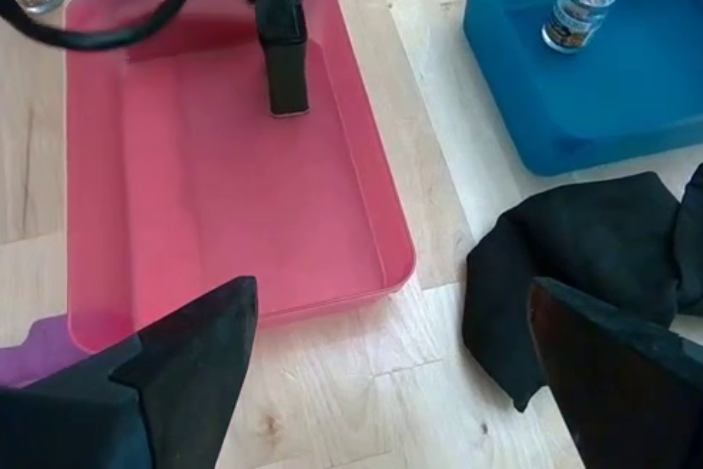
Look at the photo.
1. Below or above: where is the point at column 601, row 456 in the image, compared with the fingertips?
In the image, the point at column 601, row 456 is below the fingertips.
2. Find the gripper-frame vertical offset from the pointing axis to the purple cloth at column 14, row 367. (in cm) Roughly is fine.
Shift 12 centimeters down to line up.
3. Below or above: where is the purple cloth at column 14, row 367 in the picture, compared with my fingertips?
In the picture, the purple cloth at column 14, row 367 is below the fingertips.
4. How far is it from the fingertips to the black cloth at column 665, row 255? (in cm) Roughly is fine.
24 centimeters away.
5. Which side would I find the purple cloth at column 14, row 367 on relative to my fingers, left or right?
Left, that's it.
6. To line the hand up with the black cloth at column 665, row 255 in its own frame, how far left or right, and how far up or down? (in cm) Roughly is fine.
The gripper should go 18 centimeters right and 6 centimeters down.
